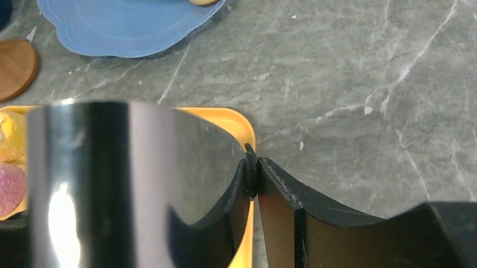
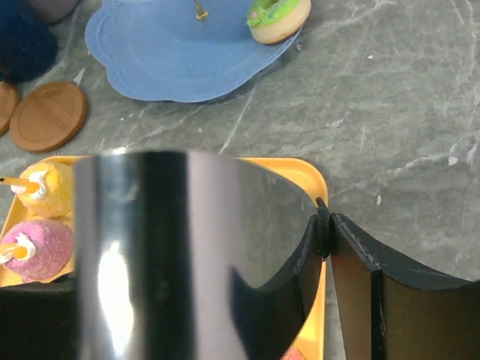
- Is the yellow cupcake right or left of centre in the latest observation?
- Left
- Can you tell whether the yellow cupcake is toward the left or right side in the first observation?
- Left
